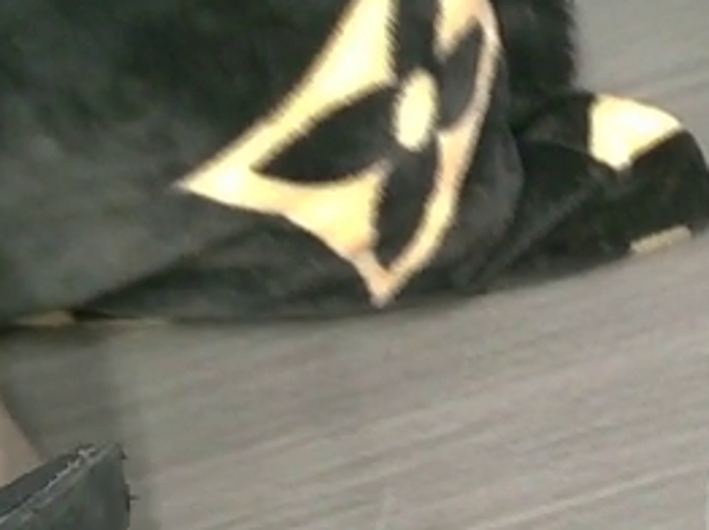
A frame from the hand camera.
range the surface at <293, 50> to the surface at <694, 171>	0.182 m
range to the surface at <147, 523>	0.401 m
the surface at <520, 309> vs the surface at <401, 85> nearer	The surface at <401, 85>
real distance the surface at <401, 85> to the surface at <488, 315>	0.112 m
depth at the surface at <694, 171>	0.427 m
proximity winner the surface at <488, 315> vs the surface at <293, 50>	The surface at <293, 50>
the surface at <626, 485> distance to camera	0.373 m
